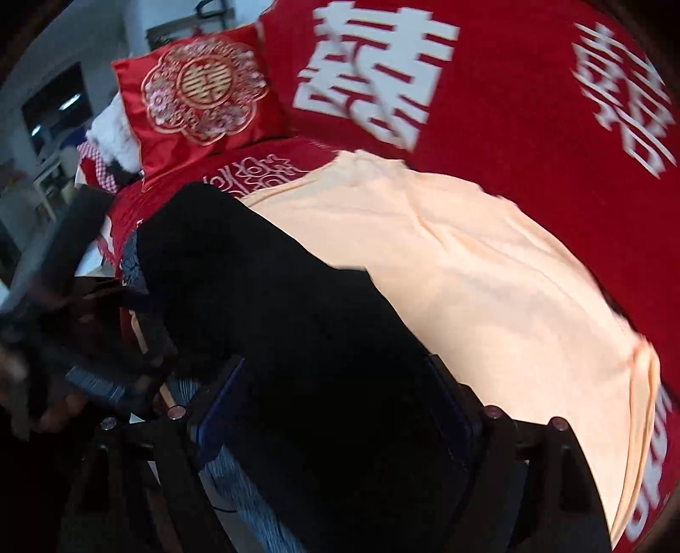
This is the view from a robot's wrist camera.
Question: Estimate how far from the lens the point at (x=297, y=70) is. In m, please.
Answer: 0.476 meters

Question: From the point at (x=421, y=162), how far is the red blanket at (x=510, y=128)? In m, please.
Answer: 0.176 meters

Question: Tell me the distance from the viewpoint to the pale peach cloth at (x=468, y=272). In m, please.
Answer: 0.290 meters

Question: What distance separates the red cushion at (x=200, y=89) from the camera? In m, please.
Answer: 0.407 meters

